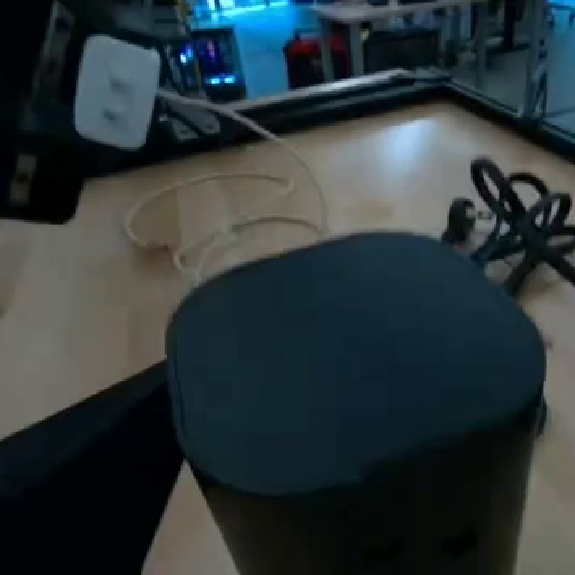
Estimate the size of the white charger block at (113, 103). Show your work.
Physical span ≈ 3.9 cm
Edges: (105, 143), (126, 42)
Span in the image = √((126 − 105)² + (143 − 42)²) = 103 px
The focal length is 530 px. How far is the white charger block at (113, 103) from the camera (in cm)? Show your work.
Depth = focal length × physical span / span in the image = 530 × 3.9 / 103 = 20.1 cm
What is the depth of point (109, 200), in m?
0.518
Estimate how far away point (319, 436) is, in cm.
6.5
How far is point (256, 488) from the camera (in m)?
0.061
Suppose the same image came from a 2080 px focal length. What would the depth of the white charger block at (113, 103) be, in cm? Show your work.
Depth = focal length × physical span / span in the image = 2080 × 3.9 / 103 = 78.8 cm
